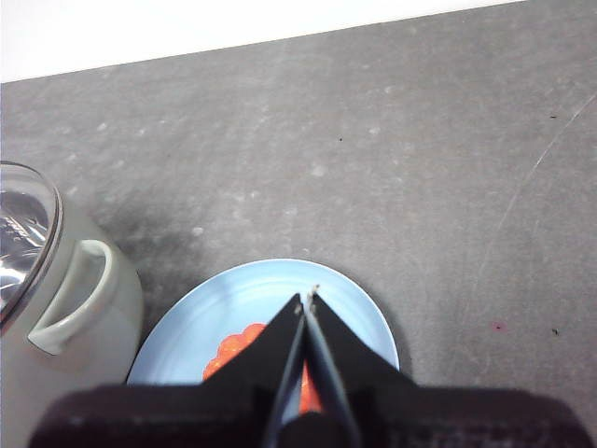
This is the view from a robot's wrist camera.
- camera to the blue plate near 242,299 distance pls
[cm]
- 36.7 centimetres
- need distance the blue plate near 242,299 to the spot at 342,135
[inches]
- 9.3 inches
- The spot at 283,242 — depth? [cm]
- 40.8 centimetres
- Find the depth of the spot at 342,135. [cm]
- 49.8 centimetres
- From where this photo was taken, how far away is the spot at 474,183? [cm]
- 40.4 centimetres
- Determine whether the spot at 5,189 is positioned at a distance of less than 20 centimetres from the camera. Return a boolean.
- false
